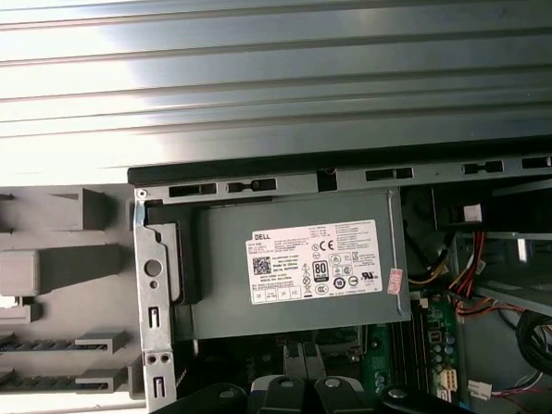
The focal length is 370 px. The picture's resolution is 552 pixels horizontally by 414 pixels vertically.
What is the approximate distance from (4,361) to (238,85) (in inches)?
14.39

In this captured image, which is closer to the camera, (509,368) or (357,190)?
(357,190)

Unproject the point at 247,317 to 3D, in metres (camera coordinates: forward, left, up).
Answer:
(0.213, 0.017, -0.065)

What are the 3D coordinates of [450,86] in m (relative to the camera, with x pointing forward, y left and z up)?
(0.386, -0.184, 0.127)

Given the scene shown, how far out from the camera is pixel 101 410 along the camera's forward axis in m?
0.364

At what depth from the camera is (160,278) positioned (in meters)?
0.200

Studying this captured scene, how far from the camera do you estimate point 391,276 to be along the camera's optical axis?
0.215 m

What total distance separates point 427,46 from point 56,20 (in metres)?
0.392

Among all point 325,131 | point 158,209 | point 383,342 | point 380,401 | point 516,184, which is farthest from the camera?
point 325,131

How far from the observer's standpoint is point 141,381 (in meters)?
0.333

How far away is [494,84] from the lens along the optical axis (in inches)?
15.19

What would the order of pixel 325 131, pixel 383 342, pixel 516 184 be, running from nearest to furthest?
pixel 516 184 < pixel 383 342 < pixel 325 131

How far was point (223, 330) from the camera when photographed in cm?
21.2

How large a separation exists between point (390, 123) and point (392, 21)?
0.110 m

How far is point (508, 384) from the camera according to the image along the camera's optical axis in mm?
361

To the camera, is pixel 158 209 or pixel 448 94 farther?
pixel 448 94

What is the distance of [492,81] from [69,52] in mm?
447

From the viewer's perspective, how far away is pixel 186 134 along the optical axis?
15.02 inches

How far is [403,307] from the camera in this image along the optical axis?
0.701ft

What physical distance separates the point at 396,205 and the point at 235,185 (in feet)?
0.314

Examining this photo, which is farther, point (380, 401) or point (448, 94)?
point (448, 94)

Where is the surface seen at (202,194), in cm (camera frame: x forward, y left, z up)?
(20.8, 4.2, 0.7)

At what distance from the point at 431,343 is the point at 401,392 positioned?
27.9 centimetres
